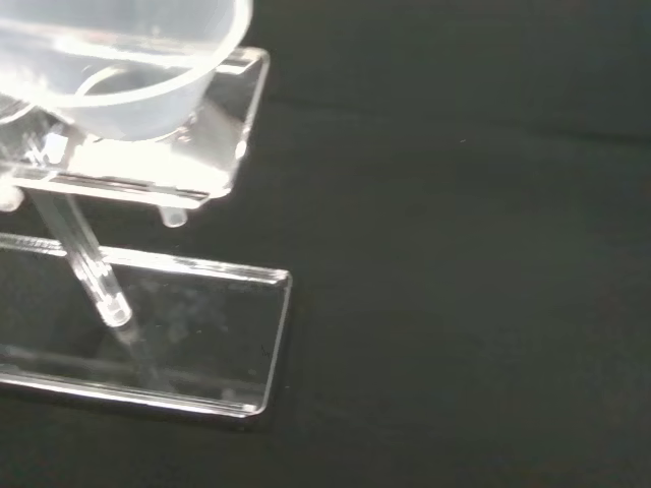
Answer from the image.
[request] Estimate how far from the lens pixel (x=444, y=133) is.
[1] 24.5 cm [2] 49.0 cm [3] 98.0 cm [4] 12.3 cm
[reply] [2] 49.0 cm
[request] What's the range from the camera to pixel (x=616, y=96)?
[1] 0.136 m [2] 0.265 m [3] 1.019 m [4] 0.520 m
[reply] [4] 0.520 m
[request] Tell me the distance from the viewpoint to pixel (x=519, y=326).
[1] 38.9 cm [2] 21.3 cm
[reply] [1] 38.9 cm
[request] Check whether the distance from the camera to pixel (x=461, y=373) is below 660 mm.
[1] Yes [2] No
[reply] [1] Yes
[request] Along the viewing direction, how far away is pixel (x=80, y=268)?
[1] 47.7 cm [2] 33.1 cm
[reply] [2] 33.1 cm
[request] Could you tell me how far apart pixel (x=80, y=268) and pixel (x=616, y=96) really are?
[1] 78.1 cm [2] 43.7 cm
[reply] [2] 43.7 cm
